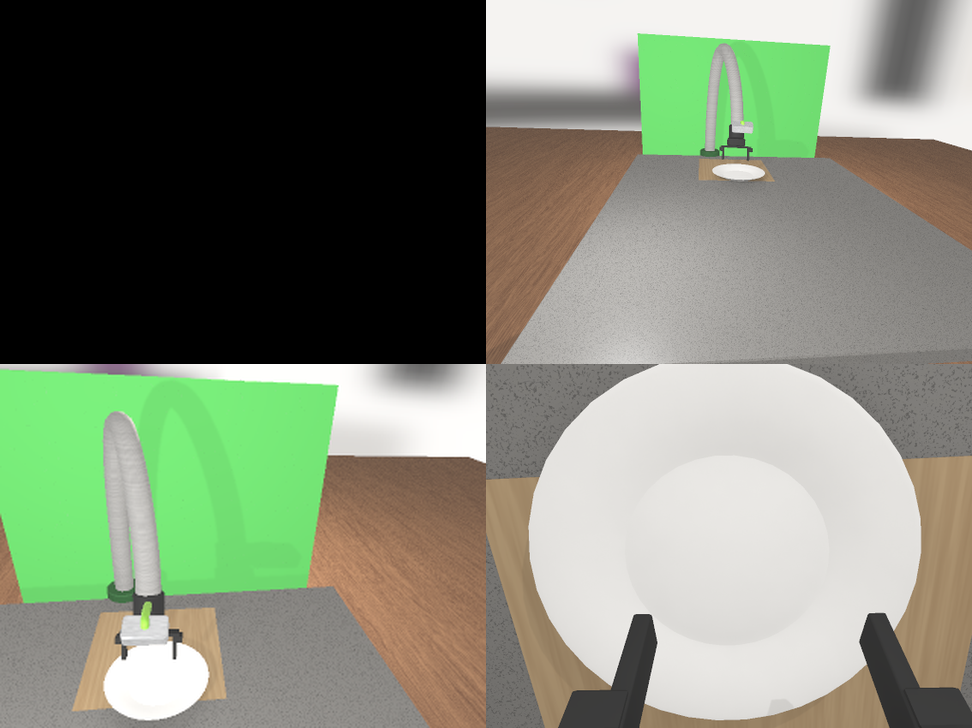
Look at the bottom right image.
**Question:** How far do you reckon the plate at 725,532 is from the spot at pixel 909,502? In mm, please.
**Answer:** 92

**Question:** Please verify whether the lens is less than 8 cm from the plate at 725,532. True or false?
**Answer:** false

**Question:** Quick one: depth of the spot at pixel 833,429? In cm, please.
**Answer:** 15.9

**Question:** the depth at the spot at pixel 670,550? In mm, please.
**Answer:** 192

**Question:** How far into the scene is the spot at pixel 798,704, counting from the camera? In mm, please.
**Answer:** 208

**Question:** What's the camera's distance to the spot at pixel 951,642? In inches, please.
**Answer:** 8.5

